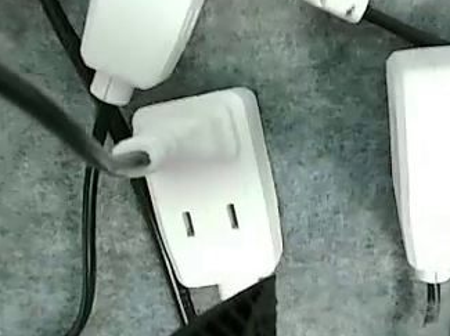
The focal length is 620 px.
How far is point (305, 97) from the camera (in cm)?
16.7
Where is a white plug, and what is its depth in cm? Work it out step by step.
Location: (211, 181)
Opposite edges: (155, 208), (273, 183)
Span in pixels = √((273 - 155)² + (208 - 183)²) = 121 px
Actual span ≈ 3.1 cm
Depth = focal length × actual span / span in pixels = 620 × 3.1 / 121 = 15.9 cm
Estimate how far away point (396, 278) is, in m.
0.177
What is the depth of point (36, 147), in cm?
17.9
